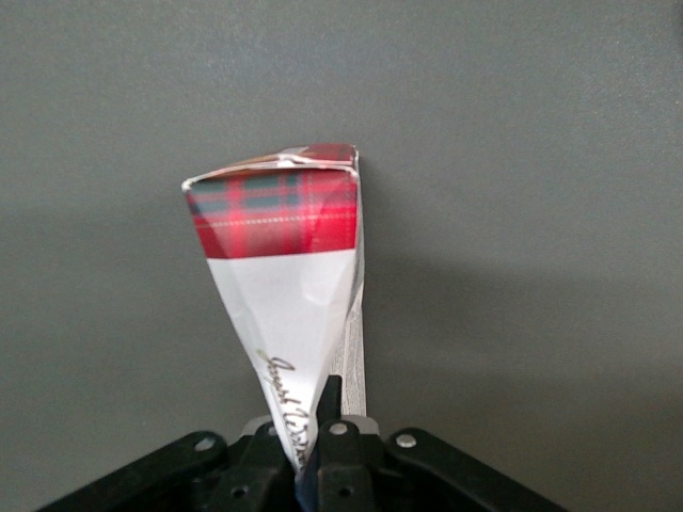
Input: I need to know which is nearer the camera, the spot at (537,448) or the spot at (623,126).
Output: the spot at (623,126)
Input: Roughly how far is the spot at (393,161) from the spot at (537,448) in the actual scene? Round it.
Output: roughly 18 cm
Input: How much distance separates the camera from the spot at (513,224)? Round it.
Output: roughly 20 cm
Input: Depth to the spot at (393,161), please. Round it.
Output: roughly 20 cm
Input: What's the camera depth reading for the spot at (598,379)? Round it.
Output: roughly 22 cm
Input: I'd like to know the distance between the spot at (513,224) and the spot at (598,379). Round it.
Output: roughly 10 cm
Input: At what distance from the camera does the spot at (567,287) appear? Round it.
Output: roughly 21 cm
